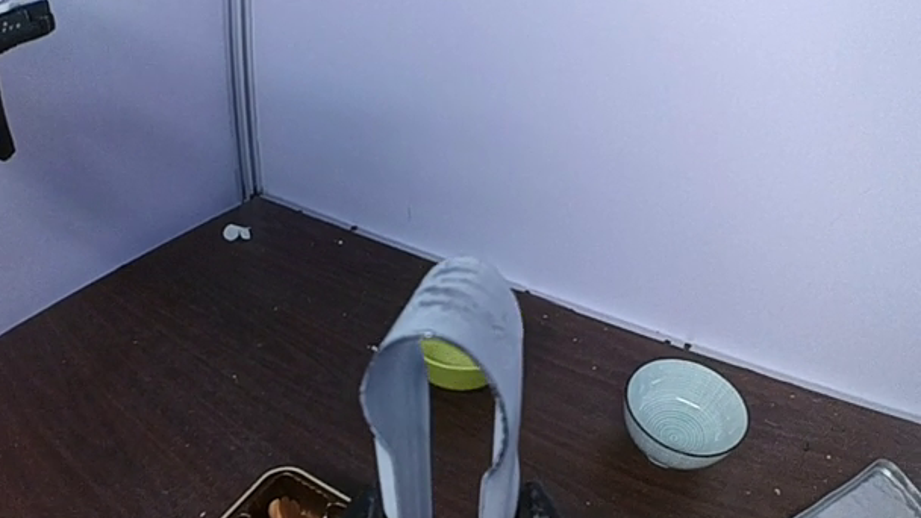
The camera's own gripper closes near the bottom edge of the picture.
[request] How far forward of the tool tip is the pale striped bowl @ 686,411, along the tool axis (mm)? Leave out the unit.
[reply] 244
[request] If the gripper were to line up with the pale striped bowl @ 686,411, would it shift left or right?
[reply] right
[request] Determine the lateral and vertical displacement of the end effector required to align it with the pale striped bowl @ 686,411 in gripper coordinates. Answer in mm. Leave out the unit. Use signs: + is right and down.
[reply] [215, 226]
